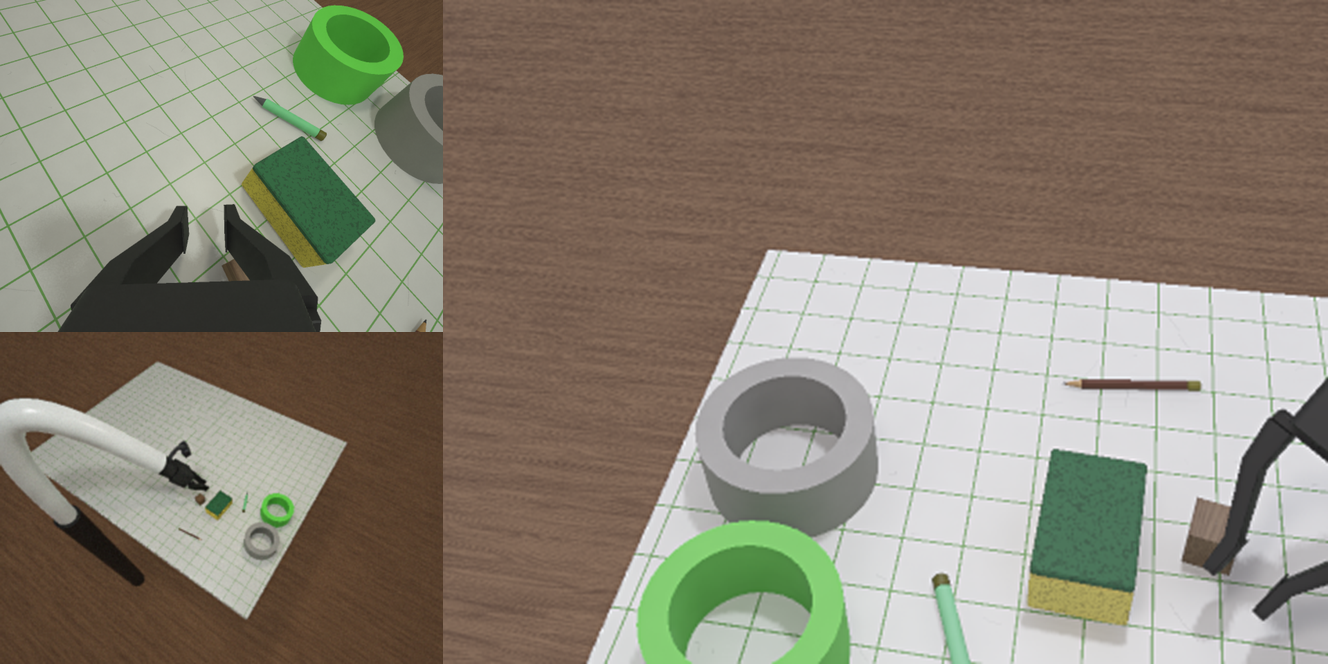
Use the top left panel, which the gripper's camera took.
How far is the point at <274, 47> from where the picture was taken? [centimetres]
31.8 cm

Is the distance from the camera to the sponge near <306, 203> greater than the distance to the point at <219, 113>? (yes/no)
no

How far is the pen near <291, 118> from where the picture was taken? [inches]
10.3 in

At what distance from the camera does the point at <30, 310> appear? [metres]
0.161 m

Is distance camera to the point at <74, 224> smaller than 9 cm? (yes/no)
no

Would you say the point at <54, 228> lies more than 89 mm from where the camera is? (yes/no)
yes

